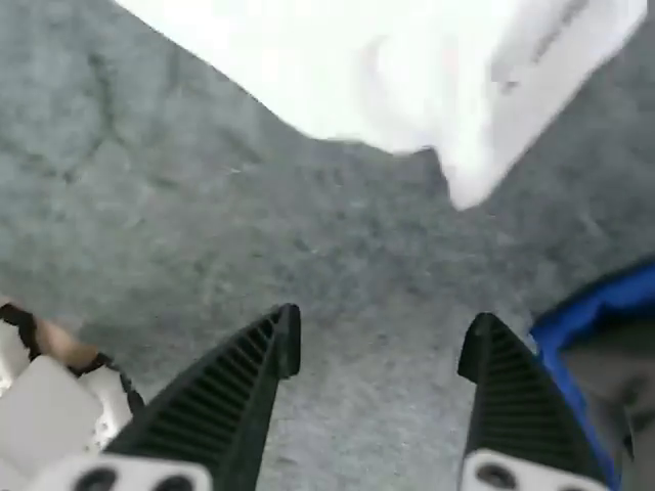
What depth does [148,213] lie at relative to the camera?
20.1 centimetres

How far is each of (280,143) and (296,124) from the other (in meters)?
0.01

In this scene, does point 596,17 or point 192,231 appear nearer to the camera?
point 596,17

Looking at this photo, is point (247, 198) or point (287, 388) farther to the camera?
point (287, 388)

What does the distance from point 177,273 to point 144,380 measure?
0.235 ft

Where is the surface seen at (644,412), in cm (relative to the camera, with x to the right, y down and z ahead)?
(11.9, 6.3, 17.1)

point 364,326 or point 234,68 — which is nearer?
point 234,68

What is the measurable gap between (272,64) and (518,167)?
0.332ft

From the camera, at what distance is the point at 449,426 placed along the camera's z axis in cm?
24.8

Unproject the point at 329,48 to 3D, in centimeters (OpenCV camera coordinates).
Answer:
(0.2, -6.9, 16.6)

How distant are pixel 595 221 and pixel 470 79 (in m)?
0.08

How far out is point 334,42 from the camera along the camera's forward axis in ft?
0.54

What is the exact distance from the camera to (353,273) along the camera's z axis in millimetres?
208

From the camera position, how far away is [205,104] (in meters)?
0.18

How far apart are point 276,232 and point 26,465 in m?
0.14

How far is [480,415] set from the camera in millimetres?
88

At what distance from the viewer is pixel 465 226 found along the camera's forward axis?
0.19 metres

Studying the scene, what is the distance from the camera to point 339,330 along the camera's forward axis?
22.3 cm

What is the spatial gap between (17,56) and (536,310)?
9.31 inches

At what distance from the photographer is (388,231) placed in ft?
0.65

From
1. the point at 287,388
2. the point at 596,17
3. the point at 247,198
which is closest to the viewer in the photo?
the point at 596,17

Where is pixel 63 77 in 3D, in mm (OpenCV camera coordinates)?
(-98, -63, 177)

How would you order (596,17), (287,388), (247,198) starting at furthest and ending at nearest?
(287,388) → (247,198) → (596,17)
